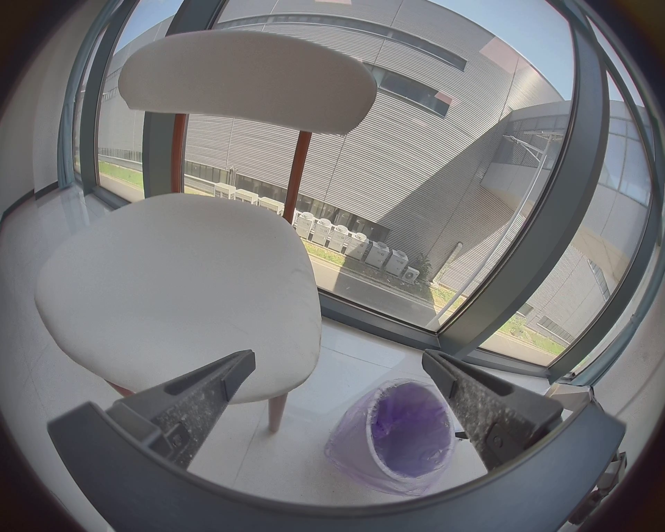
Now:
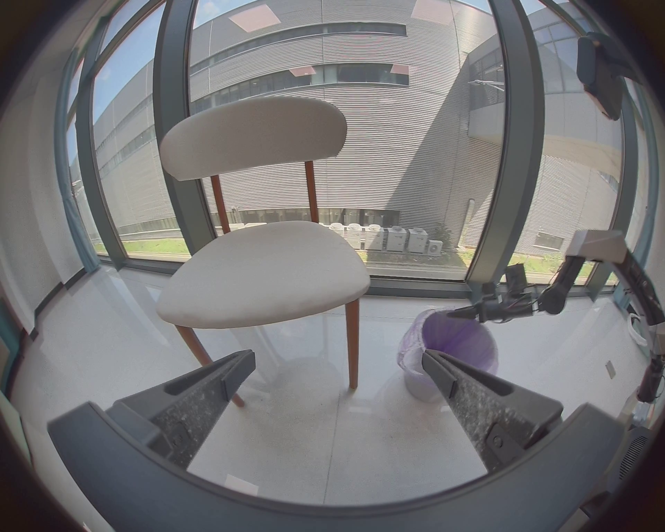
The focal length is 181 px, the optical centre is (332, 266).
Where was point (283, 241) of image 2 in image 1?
[214, 235]
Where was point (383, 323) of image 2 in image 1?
[333, 358]
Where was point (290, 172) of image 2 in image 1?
[284, 144]
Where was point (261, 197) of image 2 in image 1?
[242, 164]
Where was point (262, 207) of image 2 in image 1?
[239, 176]
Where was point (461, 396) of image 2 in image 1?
on the gripper
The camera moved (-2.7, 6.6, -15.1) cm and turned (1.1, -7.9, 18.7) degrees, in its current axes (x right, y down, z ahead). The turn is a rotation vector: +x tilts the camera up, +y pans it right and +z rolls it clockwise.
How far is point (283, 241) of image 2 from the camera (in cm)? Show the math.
Same point in image 1: (214, 235)
Lens distortion: too large to triangulate
Estimated depth ≈ 39.9 cm
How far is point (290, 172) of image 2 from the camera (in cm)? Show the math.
Same point in image 1: (284, 144)
Lens distortion: too large to triangulate
Estimated depth ≈ 71.3 cm
